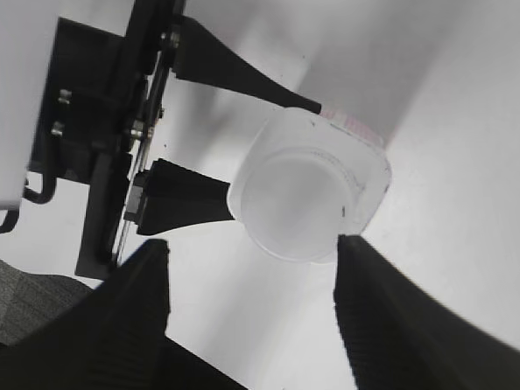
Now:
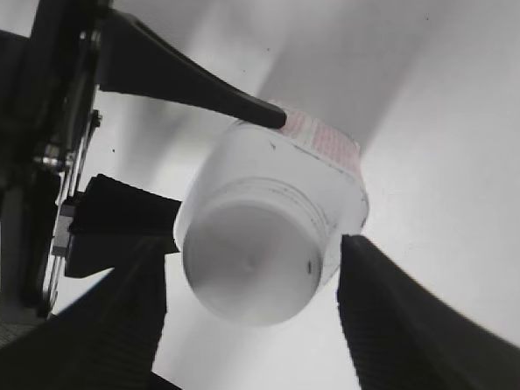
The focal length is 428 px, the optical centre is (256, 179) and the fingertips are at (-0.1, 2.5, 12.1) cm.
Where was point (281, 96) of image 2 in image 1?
[315, 95]
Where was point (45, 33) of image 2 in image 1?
[136, 34]
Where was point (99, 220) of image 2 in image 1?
[164, 190]
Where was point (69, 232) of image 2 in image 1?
[140, 198]
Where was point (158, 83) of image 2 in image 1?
[222, 73]
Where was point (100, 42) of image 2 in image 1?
[177, 41]
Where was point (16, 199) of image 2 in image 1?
[106, 164]
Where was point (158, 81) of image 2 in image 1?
[222, 72]
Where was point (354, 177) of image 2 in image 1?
[380, 151]
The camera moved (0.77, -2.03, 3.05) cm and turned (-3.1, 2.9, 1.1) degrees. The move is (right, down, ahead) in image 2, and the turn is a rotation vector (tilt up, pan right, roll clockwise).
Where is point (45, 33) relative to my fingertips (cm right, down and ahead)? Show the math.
Same point in image 1: (136, 34)
Lens distortion: small
Corrected for the turn = (136, 34) rotated by (3.1, -2.9, -1.1) degrees = (106, 8)
Disparity in x = 106 - 45 = 61 px
Pixels from centre = 106 - 256 = -150 px
Depth = (focal length · move right - pixels from centre · move ahead) / disparity = (428 · 0.77 - (-150) · 3.05) / 61 = (329.56 - (-457.5)) / 61 = 787.06 / 61 = 12.9 cm
Right of the camera = (x - centre x) · depth / focal length = (45 - 256) · 12.9 / 428 = -6.4 cm
Down from the camera = (y - centre y) · depth / focal length = (33 - 179) · 12.9 / 428 = -4.4 cm
From the fingertips = (right, down, depth) - fingertips = (-6.4, -4.4, 12.9) - (-0.1, 2.5, 12.1) = (-6.3, -6.9, 0.8) cm
Between the fingers? no
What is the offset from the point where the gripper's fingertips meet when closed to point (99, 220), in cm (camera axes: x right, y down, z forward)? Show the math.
Same point in image 1: (164, 190)
Lens distortion: small
Corrected for the turn = (164, 190) rotated by (3.1, -2.9, -1.1) degrees = (141, 169)
Disparity in y = 169 - 220 = -51 px
Pixels from centre = 169 - 179 = -10 px
Depth = (focal length · move down - pixels from centre · move ahead) / disparity = (428 · (-2.03) - (-10) · 3.05) / (-51) = (-868.84 - (-30.5)) / (-51) = -838.34 / (-51) = 16.4 cm
Right of the camera = (x - centre x) · depth / focal length = (99 - 256) · 16.4 / 428 = -6.0 cm
Down from the camera = (y - centre y) · depth / focal length = (220 - 179) · 16.4 / 428 = 1.6 cm
From the fingertips = (right, down, depth) - fingertips = (-6.0, 1.6, 16.4) - (-0.1, 2.5, 12.1) = (-5.9, -0.9, 4.3) cm
Between the fingers? no
